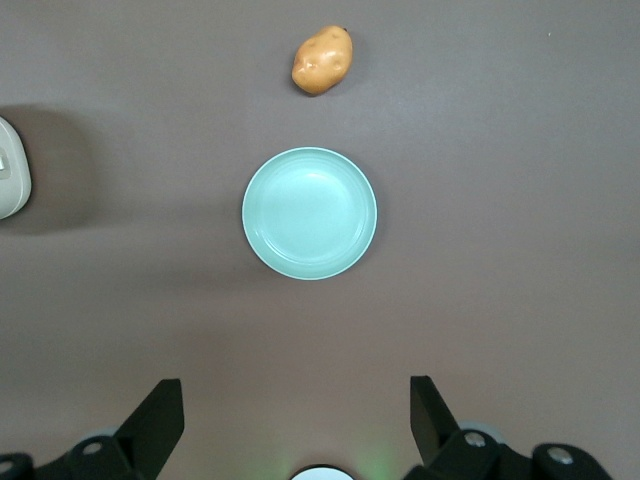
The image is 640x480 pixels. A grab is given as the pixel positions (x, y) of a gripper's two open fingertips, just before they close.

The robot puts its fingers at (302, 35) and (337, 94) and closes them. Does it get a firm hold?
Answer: Yes

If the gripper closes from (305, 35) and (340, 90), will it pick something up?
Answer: Yes

